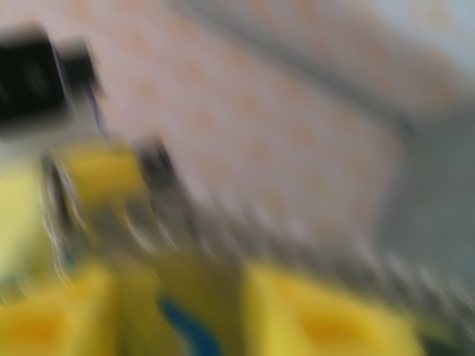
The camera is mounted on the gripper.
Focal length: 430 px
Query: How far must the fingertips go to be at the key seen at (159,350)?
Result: 1.7 centimeters.
